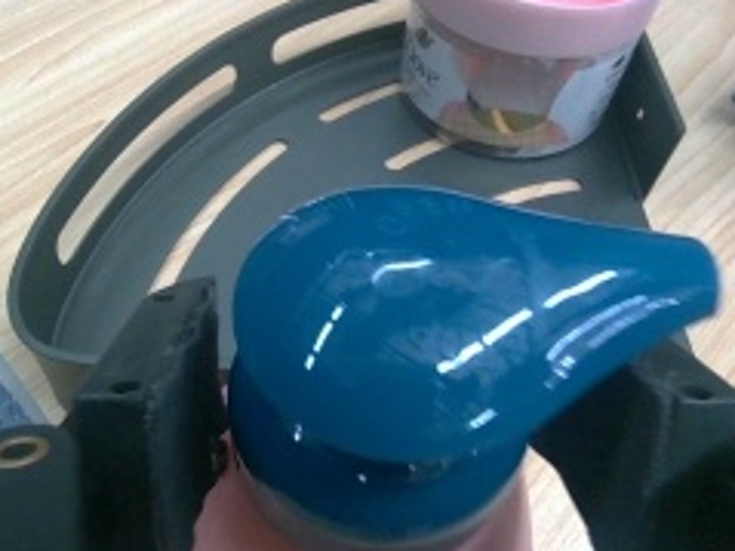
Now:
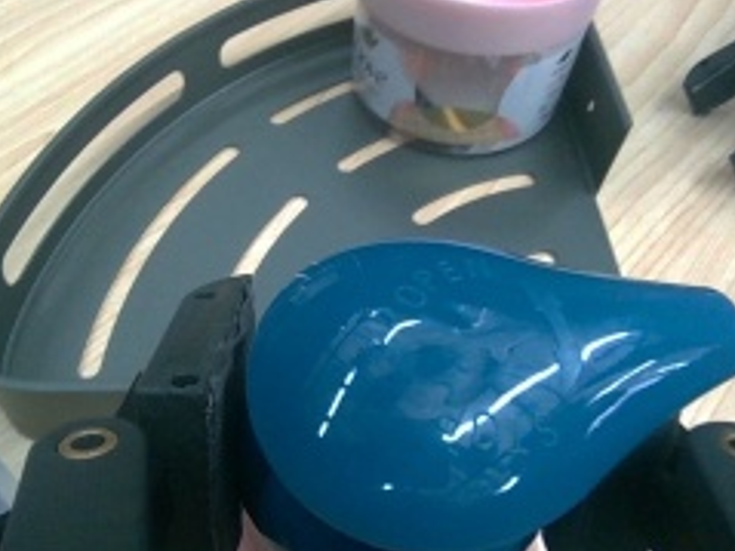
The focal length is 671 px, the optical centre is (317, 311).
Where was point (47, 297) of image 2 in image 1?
[97, 277]
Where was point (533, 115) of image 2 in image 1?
[583, 121]
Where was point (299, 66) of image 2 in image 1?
[347, 66]
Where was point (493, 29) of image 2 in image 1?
[549, 30]
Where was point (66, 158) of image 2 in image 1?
[121, 143]
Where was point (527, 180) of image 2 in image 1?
[574, 185]
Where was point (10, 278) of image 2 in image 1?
[63, 258]
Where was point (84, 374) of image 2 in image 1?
hidden
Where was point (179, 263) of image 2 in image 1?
[227, 252]
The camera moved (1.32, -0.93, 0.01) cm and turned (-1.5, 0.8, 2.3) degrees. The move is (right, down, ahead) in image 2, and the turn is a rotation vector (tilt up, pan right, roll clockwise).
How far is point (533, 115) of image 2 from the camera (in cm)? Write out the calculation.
In image 1: (583, 121)
Lens distortion: small
With the camera's turn undone = (583, 121) rotated by (1.5, -0.8, -2.3) degrees = (566, 93)
Disparity in x = 566 − 533 = 33 px
Pixels from centre = 566 − 317 = 249 px
Depth = (focal length × move right − pixels from centre × move ahead) / disparity = (671 × 1.32 − 249 × 0.01) / 33 = (885.72 − 2.49) / 33 = 883.23 / 33 = 26.8 cm
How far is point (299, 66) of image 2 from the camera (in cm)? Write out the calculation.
In image 1: (347, 66)
Lens distortion: small
With the camera's turn undone = (347, 66) rotated by (1.5, -0.8, -2.3) degrees = (328, 45)
Disparity in x = 328 − 299 = 29 px
Pixels from centre = 328 − 317 = 11 px
Depth = (focal length × move right − pixels from centre × move ahead) / disparity = (671 × 1.32 − 11 × 0.01) / 29 = (885.72 − 0.11) / 29 = 885.61 / 29 = 30.5 cm
